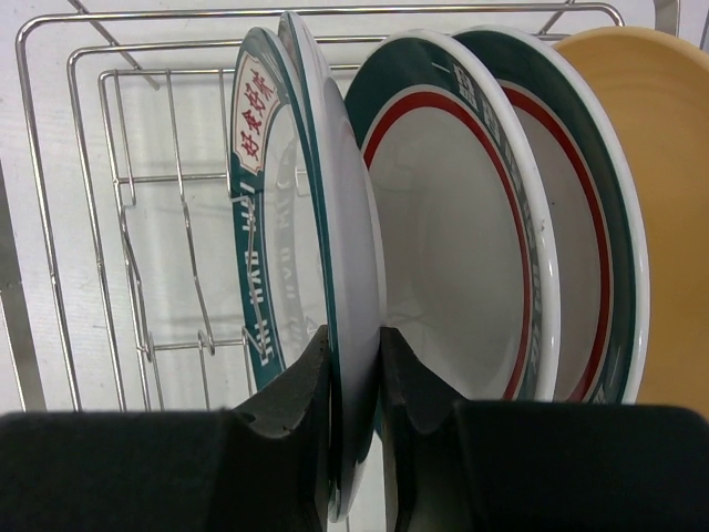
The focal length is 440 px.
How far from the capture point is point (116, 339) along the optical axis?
30.6cm

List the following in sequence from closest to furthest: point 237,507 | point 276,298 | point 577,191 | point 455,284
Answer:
point 237,507 < point 577,191 < point 455,284 < point 276,298

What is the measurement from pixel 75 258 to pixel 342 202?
0.260m

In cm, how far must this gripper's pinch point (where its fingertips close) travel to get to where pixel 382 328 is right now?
1.6

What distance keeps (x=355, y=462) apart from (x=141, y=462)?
0.097 m

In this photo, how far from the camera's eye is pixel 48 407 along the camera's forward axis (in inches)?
12.21

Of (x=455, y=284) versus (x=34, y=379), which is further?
(x=34, y=379)

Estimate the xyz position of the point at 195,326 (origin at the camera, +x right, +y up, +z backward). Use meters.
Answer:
(-0.117, -0.041, -0.308)

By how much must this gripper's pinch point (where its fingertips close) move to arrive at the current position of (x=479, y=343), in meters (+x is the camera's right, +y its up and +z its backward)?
(0.049, -0.006, -0.024)

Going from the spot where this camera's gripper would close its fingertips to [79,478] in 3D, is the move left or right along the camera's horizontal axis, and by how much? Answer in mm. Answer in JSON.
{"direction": "left", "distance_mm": 18}

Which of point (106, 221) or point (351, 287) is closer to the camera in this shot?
point (351, 287)

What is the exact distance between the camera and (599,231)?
5.44 inches

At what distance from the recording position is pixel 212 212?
0.971ft

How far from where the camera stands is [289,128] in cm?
19.8

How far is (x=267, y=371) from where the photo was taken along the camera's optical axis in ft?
0.809

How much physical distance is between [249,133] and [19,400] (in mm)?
262

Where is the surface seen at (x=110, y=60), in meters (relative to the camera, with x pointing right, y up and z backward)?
(-0.160, 0.134, -0.277)

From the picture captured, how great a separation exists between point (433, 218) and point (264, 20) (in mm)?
191

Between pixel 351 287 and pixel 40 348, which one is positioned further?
pixel 40 348

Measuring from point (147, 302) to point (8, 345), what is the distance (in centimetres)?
10.1

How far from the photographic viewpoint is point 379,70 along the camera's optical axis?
0.178 meters

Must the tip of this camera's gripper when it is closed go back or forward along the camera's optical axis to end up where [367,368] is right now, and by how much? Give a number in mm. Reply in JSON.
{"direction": "back", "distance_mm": 28}

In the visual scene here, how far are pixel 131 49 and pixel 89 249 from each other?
0.134 m

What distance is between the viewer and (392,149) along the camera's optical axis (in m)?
0.193

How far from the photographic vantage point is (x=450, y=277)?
0.606 ft

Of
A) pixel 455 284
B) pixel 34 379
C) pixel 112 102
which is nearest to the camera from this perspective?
pixel 455 284

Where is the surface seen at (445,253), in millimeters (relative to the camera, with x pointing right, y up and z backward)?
(36, 7, -185)
